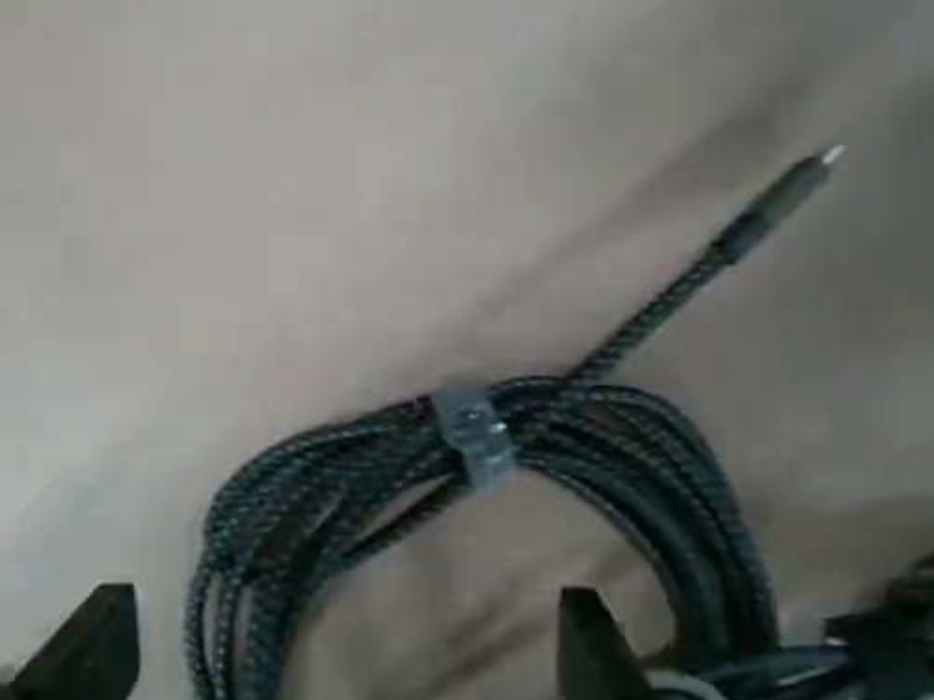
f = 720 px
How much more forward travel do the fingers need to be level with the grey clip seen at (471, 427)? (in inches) 0.6 inches
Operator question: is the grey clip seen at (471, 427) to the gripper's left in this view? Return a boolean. False
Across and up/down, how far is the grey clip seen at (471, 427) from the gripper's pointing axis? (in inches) 1.1 inches to the right and 1.4 inches up
